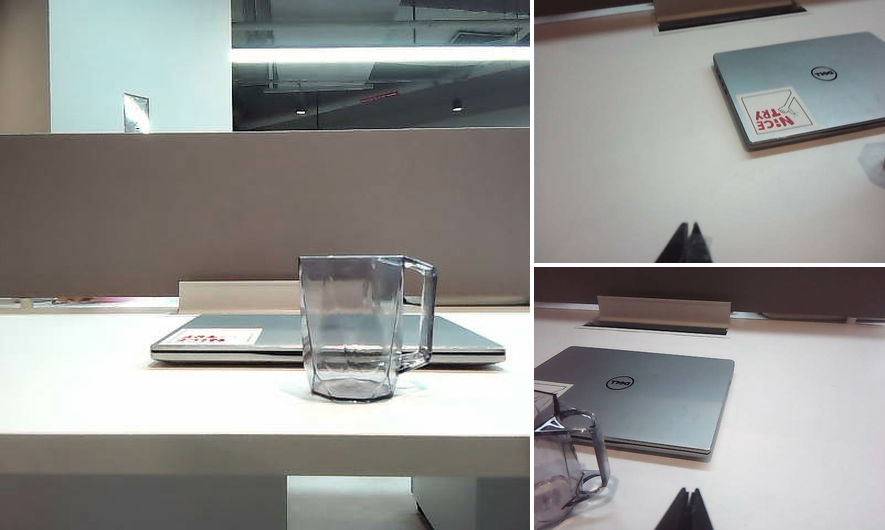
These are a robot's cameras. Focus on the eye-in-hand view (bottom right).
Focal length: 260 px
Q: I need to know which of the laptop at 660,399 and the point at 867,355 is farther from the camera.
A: The farther one is the point at 867,355.
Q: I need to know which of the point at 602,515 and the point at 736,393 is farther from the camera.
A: The farther one is the point at 736,393.
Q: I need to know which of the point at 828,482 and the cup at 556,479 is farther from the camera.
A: The farther one is the point at 828,482.
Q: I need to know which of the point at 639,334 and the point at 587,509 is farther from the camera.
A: The farther one is the point at 639,334.
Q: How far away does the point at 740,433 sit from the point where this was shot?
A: It's about 330mm away.
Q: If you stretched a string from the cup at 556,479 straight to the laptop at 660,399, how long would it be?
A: Somewhere around 168mm.
